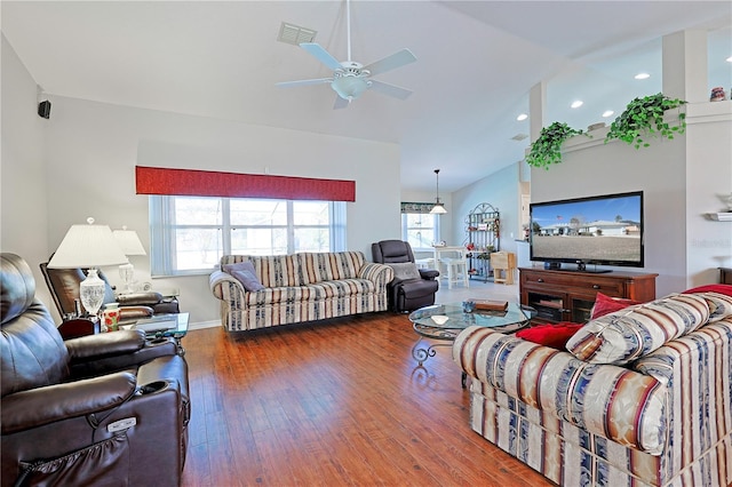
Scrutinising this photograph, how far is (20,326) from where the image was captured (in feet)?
4.99

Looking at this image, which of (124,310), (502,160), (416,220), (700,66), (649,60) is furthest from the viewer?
(416,220)

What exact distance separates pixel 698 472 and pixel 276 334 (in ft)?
12.1

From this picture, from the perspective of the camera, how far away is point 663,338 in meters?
1.36

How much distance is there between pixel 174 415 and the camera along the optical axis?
1421 millimetres

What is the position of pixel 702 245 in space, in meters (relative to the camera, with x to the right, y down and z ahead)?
(3.21, 0.02, 3.37)

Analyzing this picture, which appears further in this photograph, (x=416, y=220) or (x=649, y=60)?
(x=416, y=220)

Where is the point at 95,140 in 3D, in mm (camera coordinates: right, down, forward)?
(-2997, -1147, 3916)

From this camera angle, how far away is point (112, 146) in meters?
4.00

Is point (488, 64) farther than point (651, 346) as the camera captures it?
Yes

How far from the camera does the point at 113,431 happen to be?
132 centimetres

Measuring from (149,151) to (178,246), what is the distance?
1183 mm

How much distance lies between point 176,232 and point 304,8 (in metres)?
3.04

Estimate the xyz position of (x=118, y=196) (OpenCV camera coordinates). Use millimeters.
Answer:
(-2827, -542, 4035)

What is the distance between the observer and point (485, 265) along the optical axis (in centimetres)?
916

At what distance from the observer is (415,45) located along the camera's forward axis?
3576 mm

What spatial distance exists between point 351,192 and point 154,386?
435cm

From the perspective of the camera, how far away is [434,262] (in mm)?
8055

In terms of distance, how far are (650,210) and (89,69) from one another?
577 cm

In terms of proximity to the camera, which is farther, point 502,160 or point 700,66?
point 502,160

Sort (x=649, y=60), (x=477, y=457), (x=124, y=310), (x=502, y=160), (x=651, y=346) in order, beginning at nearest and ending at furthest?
(x=651, y=346), (x=477, y=457), (x=124, y=310), (x=649, y=60), (x=502, y=160)

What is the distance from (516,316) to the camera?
308cm

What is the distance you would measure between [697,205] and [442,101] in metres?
2.97
